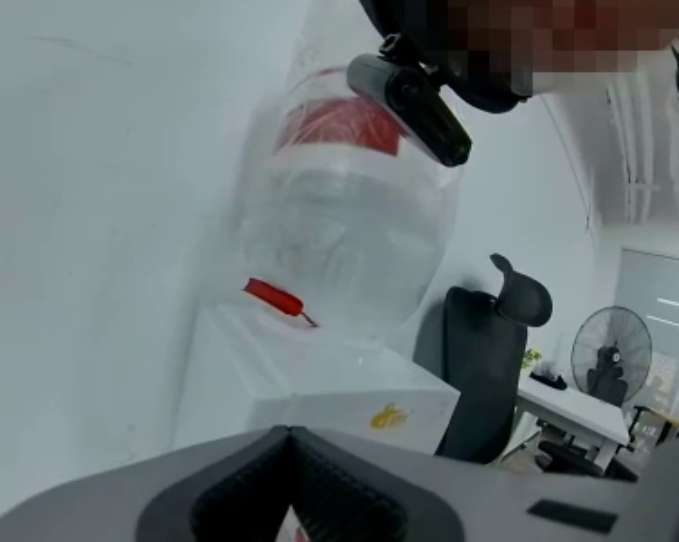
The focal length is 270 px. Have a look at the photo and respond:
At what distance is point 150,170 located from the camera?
1.056ft

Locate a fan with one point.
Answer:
(611,360)

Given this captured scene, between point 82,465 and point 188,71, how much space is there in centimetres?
70.0

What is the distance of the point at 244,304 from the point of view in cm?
40.9

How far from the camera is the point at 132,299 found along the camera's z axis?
0.325m

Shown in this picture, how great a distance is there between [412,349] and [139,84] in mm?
818

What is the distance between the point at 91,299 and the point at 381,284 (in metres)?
0.397

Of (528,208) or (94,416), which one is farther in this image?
(528,208)

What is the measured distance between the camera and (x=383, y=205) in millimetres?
267

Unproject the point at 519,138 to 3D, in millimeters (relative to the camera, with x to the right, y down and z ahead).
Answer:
(742, -539, 1003)

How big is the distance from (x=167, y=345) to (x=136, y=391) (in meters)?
0.097

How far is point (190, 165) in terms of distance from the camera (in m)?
0.354

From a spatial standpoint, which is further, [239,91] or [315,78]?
[239,91]

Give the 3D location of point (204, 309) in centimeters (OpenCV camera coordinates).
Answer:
(-19.9, 5.7, 36.9)

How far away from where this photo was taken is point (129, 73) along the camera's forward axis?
280 millimetres

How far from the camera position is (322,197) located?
0.260 m

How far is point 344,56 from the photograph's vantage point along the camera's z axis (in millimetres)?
261
